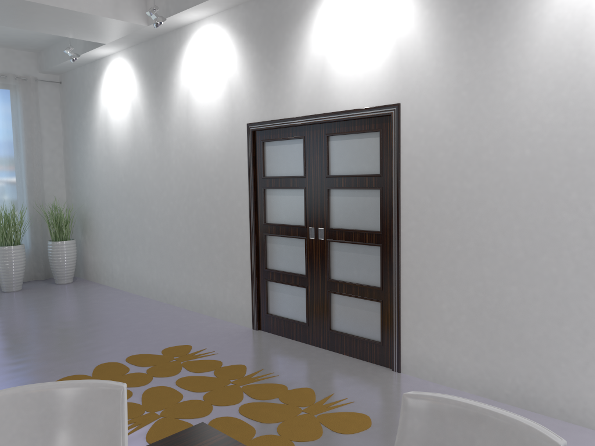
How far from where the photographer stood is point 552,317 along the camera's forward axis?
125 inches

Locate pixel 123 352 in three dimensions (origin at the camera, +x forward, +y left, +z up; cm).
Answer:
(459, 155, -116)

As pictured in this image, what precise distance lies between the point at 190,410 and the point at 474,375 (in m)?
1.95

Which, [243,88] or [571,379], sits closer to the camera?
[571,379]

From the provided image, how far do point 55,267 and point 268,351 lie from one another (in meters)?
4.52

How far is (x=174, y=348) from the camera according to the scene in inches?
184

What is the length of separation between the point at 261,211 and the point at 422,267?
6.02 feet

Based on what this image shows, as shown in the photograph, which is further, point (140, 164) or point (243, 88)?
point (140, 164)

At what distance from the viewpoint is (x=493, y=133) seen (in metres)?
3.35

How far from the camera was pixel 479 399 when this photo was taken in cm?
350

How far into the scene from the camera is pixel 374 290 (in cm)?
414

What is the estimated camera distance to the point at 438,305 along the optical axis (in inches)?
146

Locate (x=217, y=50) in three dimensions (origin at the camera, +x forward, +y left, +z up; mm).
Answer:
(5292, 827, 1769)

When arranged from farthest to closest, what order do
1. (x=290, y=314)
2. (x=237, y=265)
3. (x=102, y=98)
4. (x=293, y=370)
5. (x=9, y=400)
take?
(x=102, y=98)
(x=237, y=265)
(x=290, y=314)
(x=293, y=370)
(x=9, y=400)

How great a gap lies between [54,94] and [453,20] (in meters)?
6.77

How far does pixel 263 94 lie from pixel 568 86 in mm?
2678

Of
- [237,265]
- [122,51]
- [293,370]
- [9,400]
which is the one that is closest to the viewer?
[9,400]

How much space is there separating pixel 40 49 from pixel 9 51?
0.44 m

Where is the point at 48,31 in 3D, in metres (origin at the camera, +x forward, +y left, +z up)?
(5.75, 2.78, 2.14)

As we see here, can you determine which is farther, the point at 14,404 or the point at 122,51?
the point at 122,51

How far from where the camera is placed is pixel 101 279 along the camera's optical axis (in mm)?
7622

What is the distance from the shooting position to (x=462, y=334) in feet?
11.8

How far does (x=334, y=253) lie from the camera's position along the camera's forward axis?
443cm
